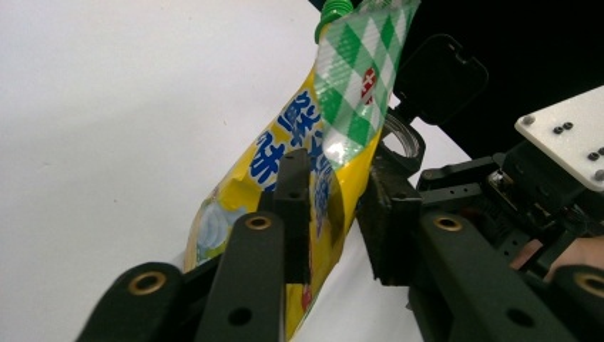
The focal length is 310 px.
The photo places the surface at 180,262 at a depth of 8.3 inches.
The camera is separated from the surface at 16,324 by 6.1 inches.
Of the surface at 116,49 and the surface at 583,121, the one nearer the lens is the surface at 583,121.
Comparing the surface at 439,73 and the surface at 532,210, the more distant object is the surface at 439,73.
Seen from the camera, the surface at 401,14 lies at a depth of 3.8 inches.
The actual distance between the surface at 180,262 and the surface at 583,121 is close to 10.6 inches.
The straight-line distance between the surface at 401,14 and the surface at 439,73 is 9.4 inches.
